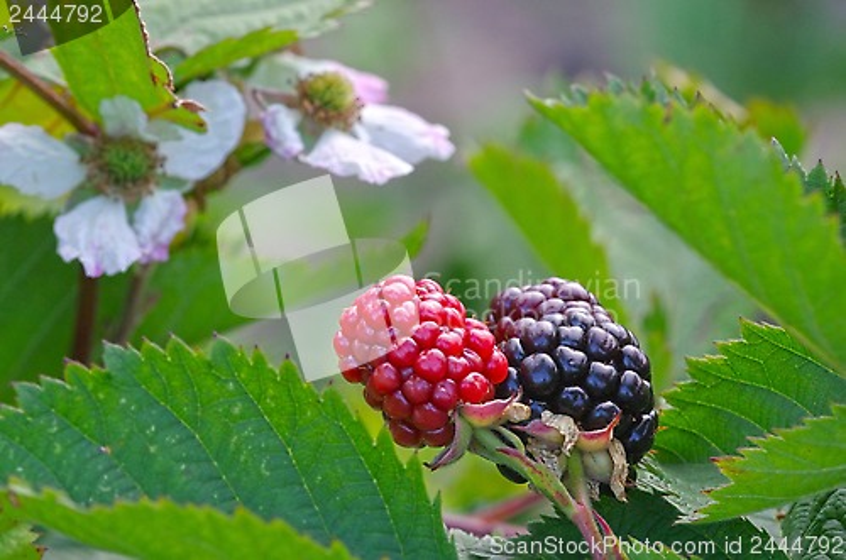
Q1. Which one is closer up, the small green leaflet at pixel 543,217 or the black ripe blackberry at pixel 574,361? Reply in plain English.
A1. Between the small green leaflet at pixel 543,217 and the black ripe blackberry at pixel 574,361, the lens is nearest to the black ripe blackberry.

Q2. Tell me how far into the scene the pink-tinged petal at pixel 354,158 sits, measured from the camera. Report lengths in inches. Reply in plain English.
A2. From the viewpoint of this photo, the pink-tinged petal at pixel 354,158 is 8.6 inches away.

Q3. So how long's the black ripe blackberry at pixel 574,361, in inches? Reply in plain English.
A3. The overall length of the black ripe blackberry at pixel 574,361 works out to 0.8 inches.

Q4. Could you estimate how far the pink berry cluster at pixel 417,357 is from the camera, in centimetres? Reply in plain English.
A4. Looking through the camera, the pink berry cluster at pixel 417,357 is about 19.0 centimetres away.

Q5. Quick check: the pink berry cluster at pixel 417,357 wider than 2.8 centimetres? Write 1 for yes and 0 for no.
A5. 0

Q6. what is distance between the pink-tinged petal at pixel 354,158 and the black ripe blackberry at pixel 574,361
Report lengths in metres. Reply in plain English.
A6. The Euclidean distance from the pink-tinged petal at pixel 354,158 to the black ripe blackberry at pixel 574,361 measures 0.041 metres.

